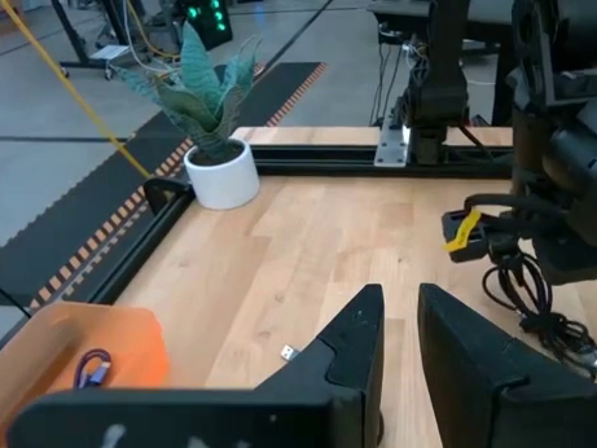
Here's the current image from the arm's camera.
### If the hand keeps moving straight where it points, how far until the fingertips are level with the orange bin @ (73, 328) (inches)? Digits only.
10.8

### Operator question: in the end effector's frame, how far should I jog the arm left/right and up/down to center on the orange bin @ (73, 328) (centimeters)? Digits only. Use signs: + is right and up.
-30.8, -18.0

